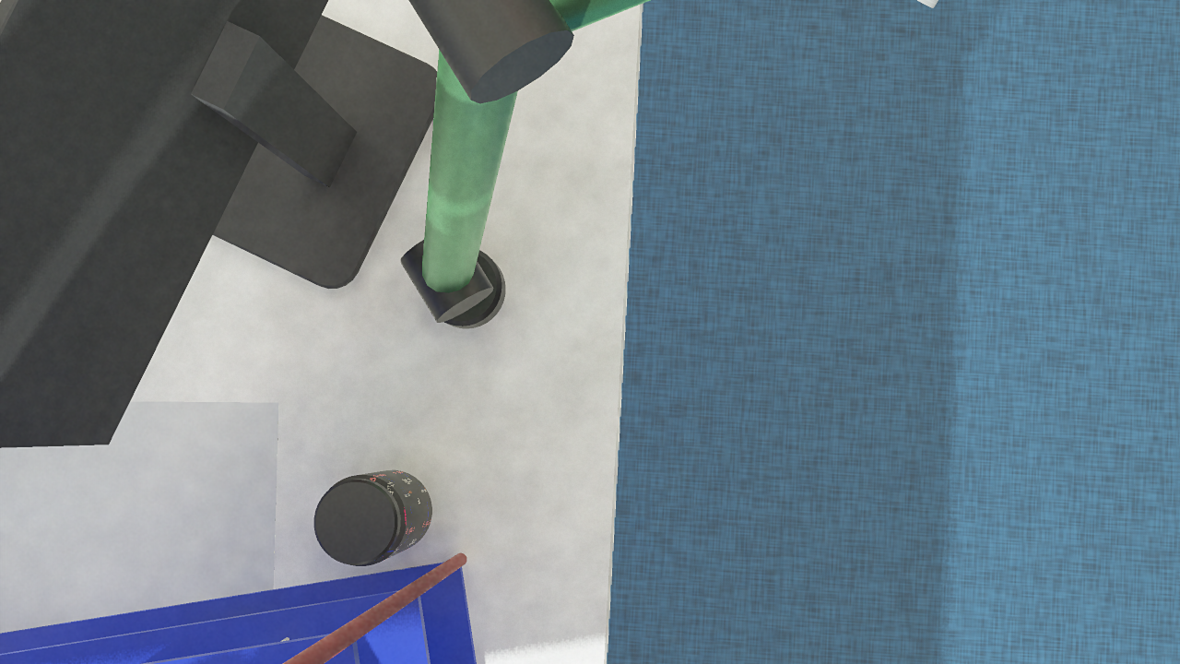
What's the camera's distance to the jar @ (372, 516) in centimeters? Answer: 94.5 centimeters
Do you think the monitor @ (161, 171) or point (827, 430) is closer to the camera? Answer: the monitor @ (161, 171)
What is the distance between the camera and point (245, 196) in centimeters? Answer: 110.1 centimeters
